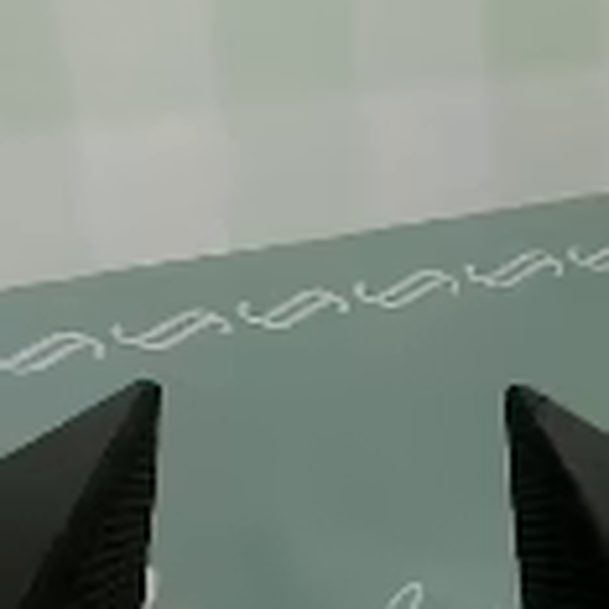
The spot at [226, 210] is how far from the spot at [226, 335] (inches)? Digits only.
1.4
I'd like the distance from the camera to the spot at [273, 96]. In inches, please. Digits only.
13.2
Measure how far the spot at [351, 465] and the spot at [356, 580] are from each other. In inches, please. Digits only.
1.5
